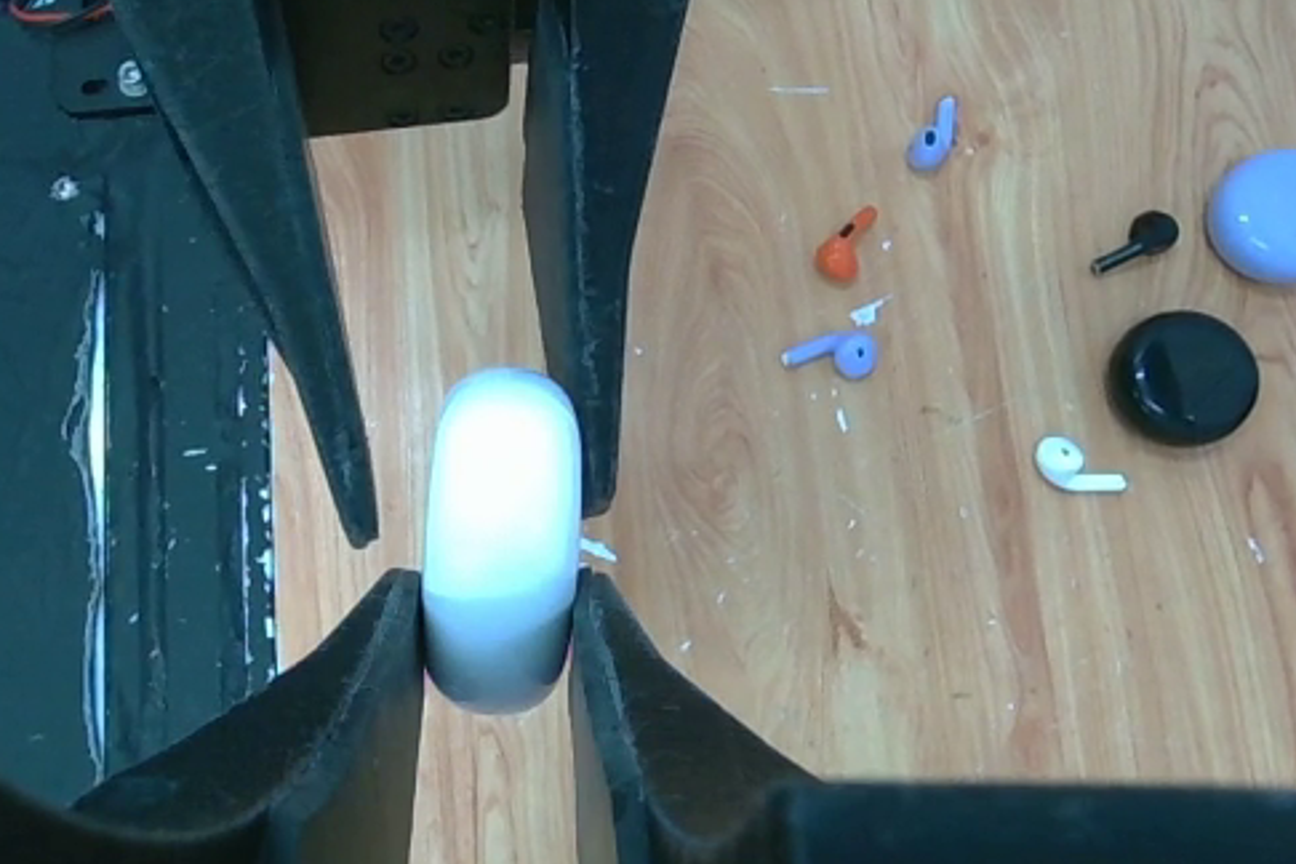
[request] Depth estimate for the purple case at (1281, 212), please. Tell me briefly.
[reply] Close to 0.367 m.
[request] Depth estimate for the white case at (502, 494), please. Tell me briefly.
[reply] Close to 0.129 m.
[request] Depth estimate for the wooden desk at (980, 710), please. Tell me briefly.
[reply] Close to 0.360 m.
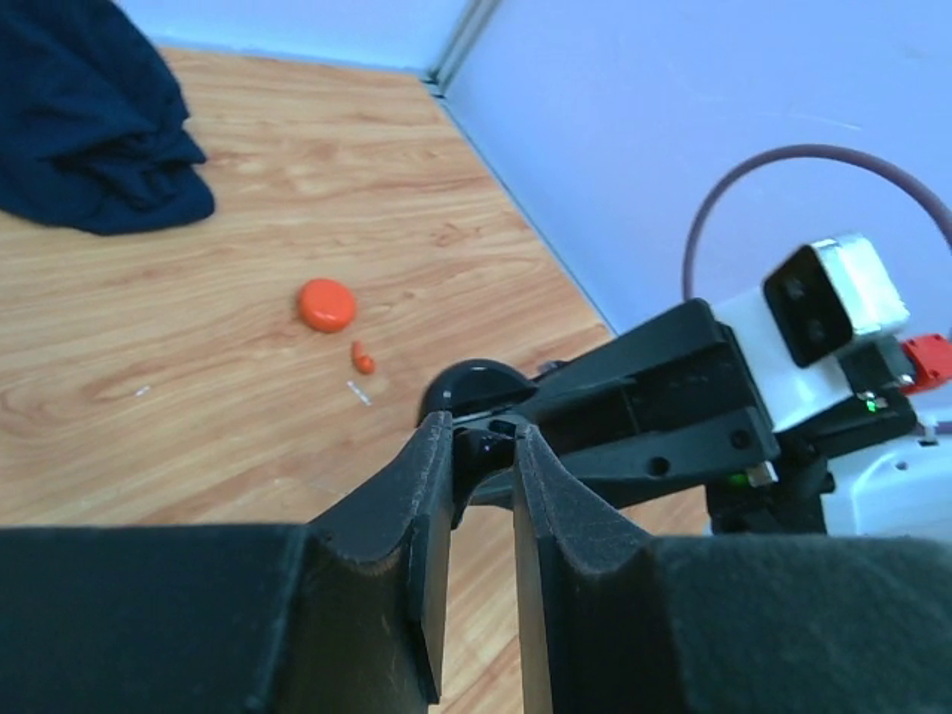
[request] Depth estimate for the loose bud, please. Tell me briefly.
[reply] Close to 0.488 m.
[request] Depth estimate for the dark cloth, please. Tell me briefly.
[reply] Close to 0.395 m.
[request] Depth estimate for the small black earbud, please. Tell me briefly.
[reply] Close to 0.146 m.
